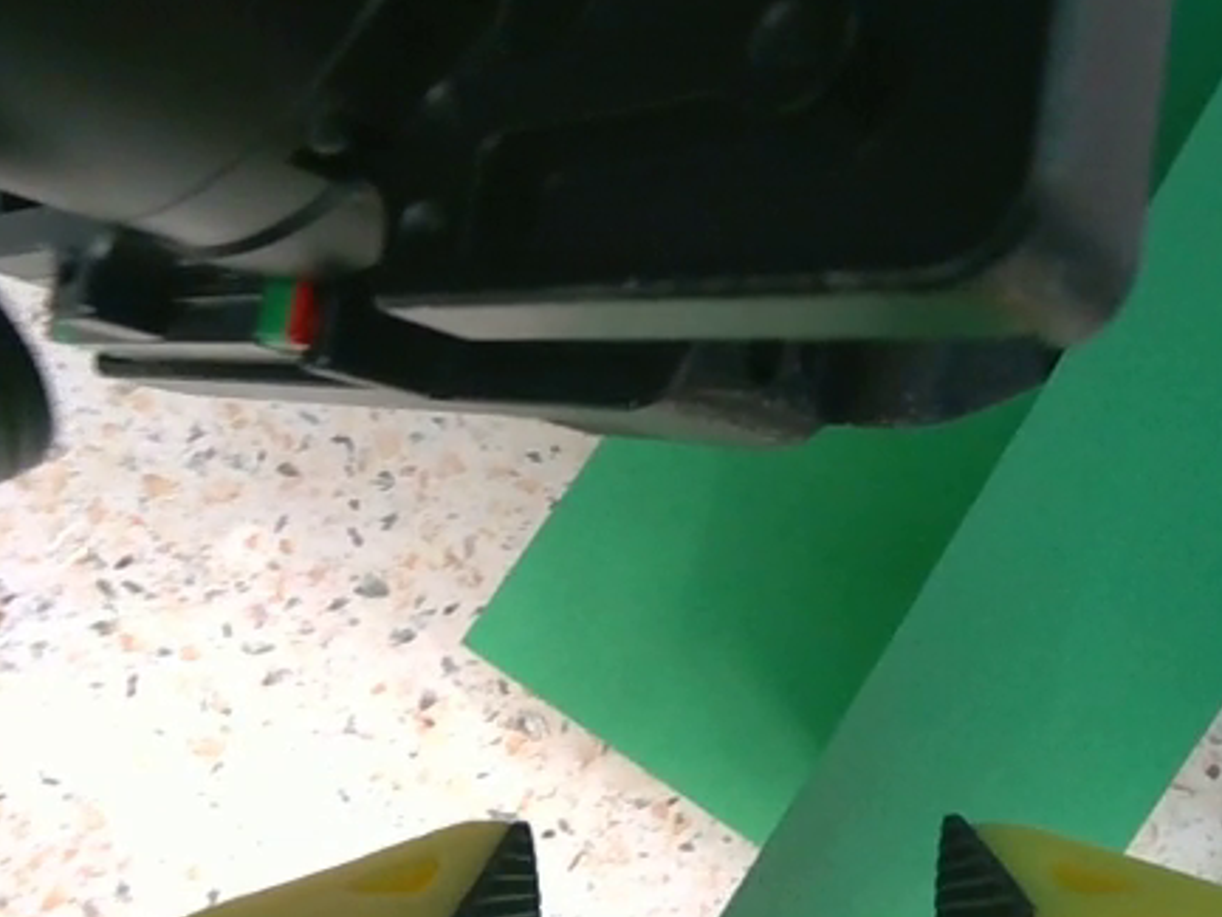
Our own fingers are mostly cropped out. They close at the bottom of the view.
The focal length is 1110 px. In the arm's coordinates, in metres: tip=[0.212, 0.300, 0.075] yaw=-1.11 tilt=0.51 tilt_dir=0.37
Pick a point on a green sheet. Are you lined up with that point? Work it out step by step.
Green sheet: pixel (704, 605)
Spot straight below the gripper: (716, 735)
Gap right in the image ≈ -0.001 m
Gap up in the image ≈ 0.018 m
Image right, in the arm's axes = (cos(yaw), sin(yaw)) = (cos(-1.11), sin(-1.11)) = (0.445, -0.896)
Image up, in the arm's axes = (-sin(yaw), cos(yaw)) = (0.896, 0.445)
Move = gap right · image right + gap up · image up = -0.001 · (0.445, -0.896) + 0.018 · (0.896, 0.445) = (0.016, 0.009) m
New position = tip + move = (0.212, 0.300) + (0.016, 0.009) = (0.228, 0.309) m
Length of the move = √(0.016² + 0.009²) = 0.018 m
Lined up (within 0.02 m)? 0.018 < 0.02, so yes
